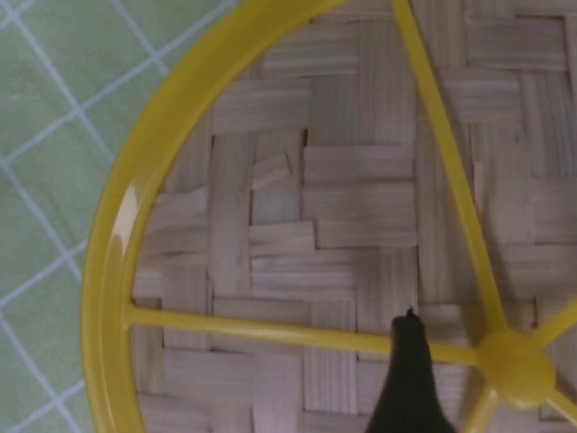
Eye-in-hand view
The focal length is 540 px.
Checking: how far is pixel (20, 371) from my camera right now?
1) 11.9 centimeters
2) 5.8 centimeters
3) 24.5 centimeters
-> 3
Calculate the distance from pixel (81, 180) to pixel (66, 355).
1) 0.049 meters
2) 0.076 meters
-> 2
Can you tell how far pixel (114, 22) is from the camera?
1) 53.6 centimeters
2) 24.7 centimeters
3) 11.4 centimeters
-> 2
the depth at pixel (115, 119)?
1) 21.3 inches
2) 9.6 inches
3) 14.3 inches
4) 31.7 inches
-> 2
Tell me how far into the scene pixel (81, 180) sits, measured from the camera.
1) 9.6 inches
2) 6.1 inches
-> 1
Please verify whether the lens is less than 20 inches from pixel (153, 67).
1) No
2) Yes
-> 2
